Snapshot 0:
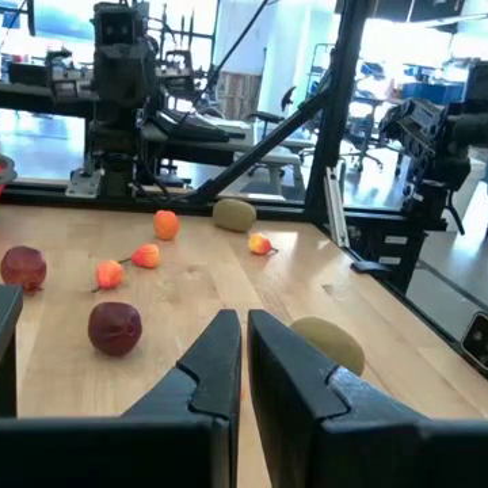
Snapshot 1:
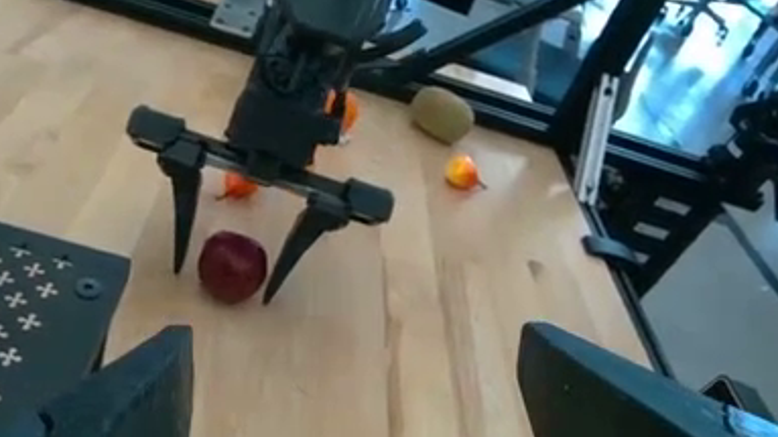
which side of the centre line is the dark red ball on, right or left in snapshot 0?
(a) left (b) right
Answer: (a) left
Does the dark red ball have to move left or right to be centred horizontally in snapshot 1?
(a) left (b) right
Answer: (b) right
